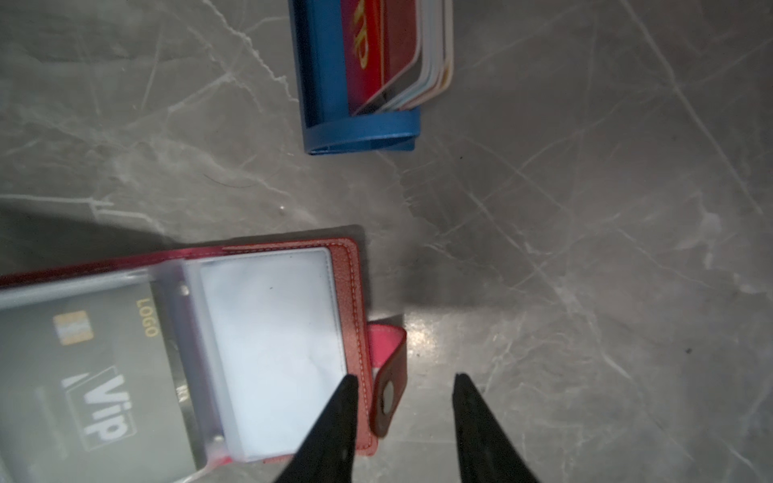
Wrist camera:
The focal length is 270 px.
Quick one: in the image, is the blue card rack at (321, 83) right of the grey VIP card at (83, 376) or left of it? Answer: Right
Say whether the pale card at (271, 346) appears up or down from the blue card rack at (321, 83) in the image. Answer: Down
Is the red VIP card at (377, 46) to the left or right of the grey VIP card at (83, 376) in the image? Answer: Right
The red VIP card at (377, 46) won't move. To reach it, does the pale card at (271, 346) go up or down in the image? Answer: Up
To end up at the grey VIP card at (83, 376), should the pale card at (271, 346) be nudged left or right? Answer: Left
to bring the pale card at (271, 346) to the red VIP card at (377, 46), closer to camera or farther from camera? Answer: Closer
